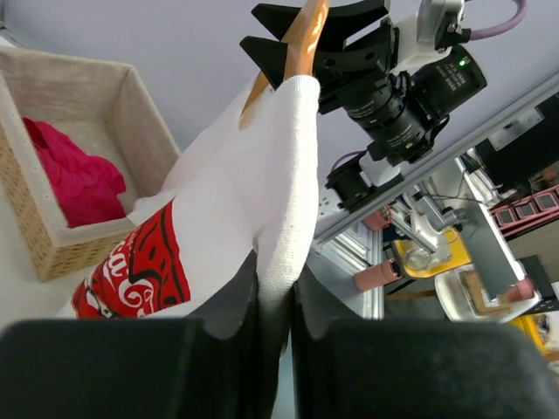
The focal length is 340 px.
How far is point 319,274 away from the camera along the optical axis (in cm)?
100.7

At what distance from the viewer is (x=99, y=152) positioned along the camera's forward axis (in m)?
0.752

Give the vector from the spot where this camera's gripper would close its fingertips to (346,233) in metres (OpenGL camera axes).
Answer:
(0.233, -0.054, -1.056)

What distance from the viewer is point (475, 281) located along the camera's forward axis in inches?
86.35

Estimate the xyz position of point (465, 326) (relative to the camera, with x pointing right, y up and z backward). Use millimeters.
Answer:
(18, -11, -33)

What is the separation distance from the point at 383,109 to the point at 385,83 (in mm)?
44

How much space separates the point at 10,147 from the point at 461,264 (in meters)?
2.298

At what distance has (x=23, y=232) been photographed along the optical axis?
22.54 inches

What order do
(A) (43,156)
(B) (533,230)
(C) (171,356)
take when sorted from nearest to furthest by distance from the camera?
1. (C) (171,356)
2. (A) (43,156)
3. (B) (533,230)

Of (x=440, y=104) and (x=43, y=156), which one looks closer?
(x=440, y=104)

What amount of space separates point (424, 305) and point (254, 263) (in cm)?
301.0

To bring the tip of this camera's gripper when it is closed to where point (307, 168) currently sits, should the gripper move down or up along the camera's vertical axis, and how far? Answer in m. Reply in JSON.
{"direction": "up", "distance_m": 0.036}

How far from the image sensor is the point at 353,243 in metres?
1.199

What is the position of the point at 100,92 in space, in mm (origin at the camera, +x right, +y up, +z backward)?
(-383, 256, -715)

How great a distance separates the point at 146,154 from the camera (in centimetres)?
71.8

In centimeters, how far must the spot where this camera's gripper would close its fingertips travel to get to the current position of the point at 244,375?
9.4

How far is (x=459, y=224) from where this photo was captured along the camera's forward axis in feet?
3.185

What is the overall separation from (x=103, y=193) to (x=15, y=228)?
150 mm

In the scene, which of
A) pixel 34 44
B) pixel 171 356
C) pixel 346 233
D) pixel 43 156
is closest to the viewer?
pixel 171 356

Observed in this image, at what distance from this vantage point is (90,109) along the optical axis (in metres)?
0.746

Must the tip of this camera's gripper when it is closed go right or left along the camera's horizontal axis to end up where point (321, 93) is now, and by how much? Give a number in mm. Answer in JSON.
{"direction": "right", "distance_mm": 39}

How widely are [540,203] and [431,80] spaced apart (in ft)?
14.937

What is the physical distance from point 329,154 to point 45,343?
35.07 inches

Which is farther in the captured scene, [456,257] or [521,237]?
[521,237]

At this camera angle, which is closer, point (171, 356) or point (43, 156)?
point (171, 356)

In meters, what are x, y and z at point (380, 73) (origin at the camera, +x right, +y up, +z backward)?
(0.082, 0.114, -0.278)

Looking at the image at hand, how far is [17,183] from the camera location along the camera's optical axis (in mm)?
541
